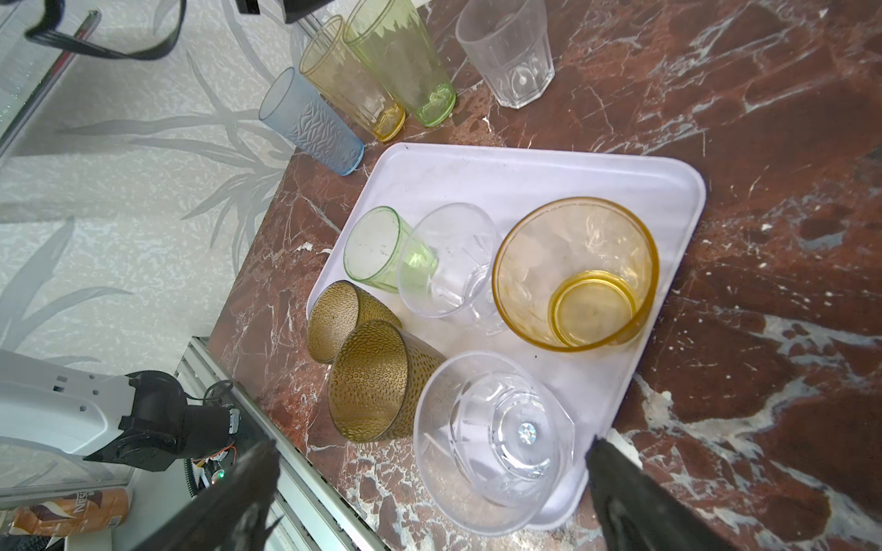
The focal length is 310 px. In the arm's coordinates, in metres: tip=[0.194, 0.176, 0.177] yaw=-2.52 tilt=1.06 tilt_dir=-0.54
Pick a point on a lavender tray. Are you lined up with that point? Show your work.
Lavender tray: at (525, 167)
Where the gripper would land if lowered vertically: (565, 449)
Offset right in the picture ≈ 0.003 m
Offset up in the picture ≈ 0.241 m
Picture right, in the arm's axes = (cos(yaw), sin(yaw)) = (cos(-2.52), sin(-2.52)) = (-0.813, -0.582)
Picture up, in the arm's axes = (-sin(yaw), cos(yaw)) = (0.582, -0.813)
Move = offset right × picture right + offset up × picture up = 0.003 × (-0.813, -0.582) + 0.241 × (0.582, -0.813) = (0.138, -0.198) m
New position = tip + move = (0.194, 0.176) + (0.138, -0.198) = (0.332, -0.022) m
Distance to move = √(0.138² + (-0.198)²) = 0.241 m
Lined up (within 0.02 m)? 0.241 ≥ 0.02, so no
